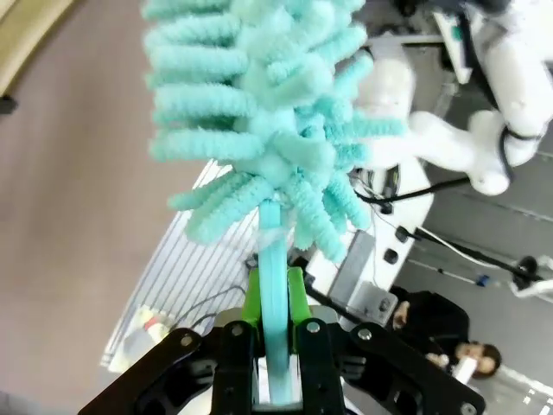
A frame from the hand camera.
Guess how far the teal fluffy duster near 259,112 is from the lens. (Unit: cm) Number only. 10.4
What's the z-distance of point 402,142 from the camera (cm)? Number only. 62.2
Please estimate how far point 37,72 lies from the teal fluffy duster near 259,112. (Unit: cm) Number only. 53.8
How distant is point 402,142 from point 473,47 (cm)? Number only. 28.0
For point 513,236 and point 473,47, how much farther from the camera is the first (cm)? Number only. 174.4
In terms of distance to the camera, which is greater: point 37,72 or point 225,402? point 37,72
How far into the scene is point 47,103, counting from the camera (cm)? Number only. 41.8
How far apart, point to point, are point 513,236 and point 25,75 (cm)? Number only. 300.5
